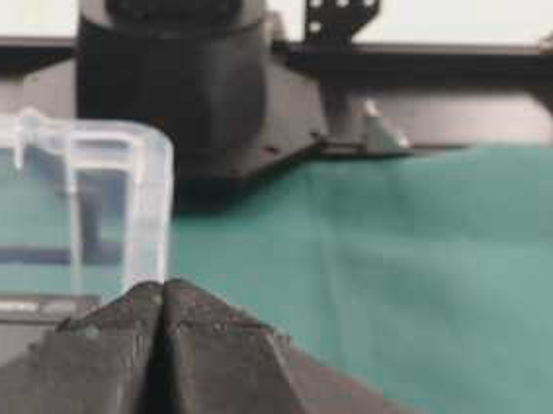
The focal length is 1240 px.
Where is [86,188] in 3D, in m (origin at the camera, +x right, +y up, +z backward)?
(-0.078, 0.008, -0.508)

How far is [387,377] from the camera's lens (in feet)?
2.154

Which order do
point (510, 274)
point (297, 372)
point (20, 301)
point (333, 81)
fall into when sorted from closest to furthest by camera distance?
1. point (297, 372)
2. point (20, 301)
3. point (510, 274)
4. point (333, 81)

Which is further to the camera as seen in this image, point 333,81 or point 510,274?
point 333,81

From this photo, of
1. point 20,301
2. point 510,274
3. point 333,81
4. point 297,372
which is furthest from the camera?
point 333,81

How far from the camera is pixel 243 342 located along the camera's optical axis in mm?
101

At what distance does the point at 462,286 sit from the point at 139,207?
308 millimetres

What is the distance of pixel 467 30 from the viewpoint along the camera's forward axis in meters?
2.483

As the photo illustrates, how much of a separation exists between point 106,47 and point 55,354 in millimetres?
667

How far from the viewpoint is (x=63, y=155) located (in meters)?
0.501

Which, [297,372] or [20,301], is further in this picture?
[20,301]

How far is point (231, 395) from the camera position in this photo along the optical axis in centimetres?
8.6

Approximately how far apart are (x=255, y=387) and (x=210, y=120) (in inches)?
26.84

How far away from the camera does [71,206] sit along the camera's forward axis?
1.678 ft

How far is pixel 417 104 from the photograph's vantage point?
35.17 inches

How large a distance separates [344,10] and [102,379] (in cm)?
85.0

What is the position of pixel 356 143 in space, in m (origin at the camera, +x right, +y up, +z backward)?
(0.052, 0.041, -0.826)

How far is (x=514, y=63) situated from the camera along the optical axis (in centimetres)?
93.6

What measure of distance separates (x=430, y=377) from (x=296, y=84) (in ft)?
2.364

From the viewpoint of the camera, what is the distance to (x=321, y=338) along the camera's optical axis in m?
0.685

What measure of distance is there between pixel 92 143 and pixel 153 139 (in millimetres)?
25

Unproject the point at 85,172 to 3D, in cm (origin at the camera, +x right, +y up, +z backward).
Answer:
(-7.8, 1.4, -50.5)

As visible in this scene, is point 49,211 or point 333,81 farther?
point 333,81
